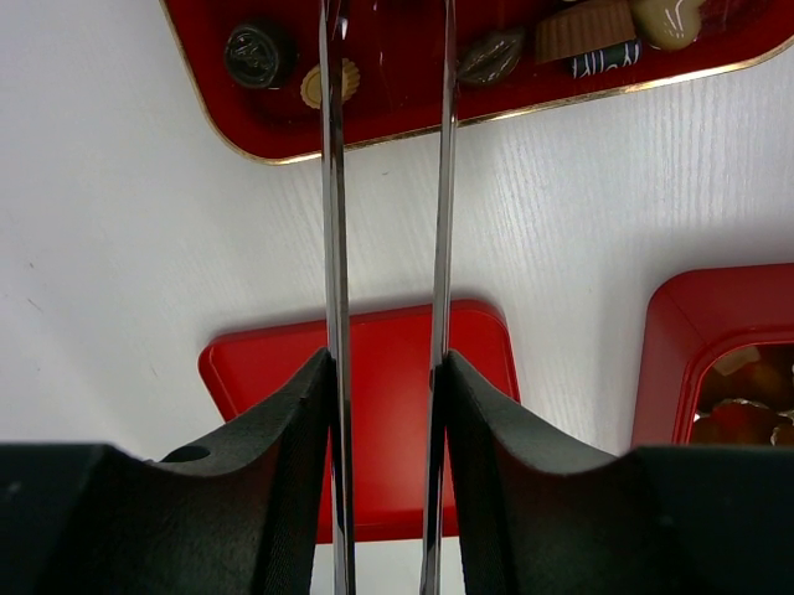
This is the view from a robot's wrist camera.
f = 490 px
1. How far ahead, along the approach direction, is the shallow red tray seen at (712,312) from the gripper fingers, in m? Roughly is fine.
0.05 m.
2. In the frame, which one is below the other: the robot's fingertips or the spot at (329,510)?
The spot at (329,510).
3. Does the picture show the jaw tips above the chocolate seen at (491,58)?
No.
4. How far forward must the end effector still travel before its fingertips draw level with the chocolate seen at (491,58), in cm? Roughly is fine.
11 cm.
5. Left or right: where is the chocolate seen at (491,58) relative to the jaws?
Right.
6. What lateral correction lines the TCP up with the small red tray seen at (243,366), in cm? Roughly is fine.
Left by 9 cm.
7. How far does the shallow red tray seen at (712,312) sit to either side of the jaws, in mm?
Right by 139 mm.
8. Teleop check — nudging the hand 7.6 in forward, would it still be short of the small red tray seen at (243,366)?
No.
